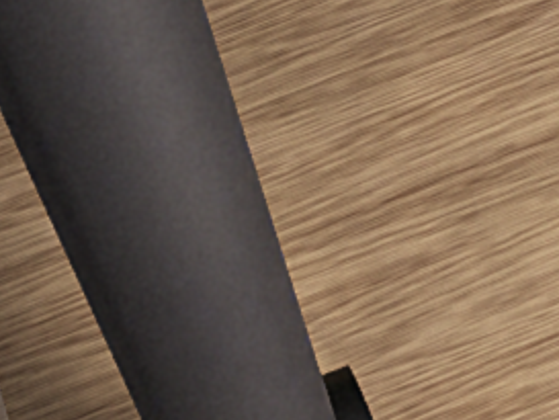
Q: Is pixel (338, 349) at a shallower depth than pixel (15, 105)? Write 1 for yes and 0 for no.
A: 0
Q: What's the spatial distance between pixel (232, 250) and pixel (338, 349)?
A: about 30.4 centimeters
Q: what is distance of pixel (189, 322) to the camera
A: about 51.7 centimeters
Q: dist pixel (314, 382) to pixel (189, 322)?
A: about 7.0 centimeters
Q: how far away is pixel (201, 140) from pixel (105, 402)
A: about 34.8 centimeters
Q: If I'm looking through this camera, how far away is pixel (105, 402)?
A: about 80.7 centimeters
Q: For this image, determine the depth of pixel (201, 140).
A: about 47.7 centimeters
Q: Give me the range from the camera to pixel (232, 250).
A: about 50.8 centimeters
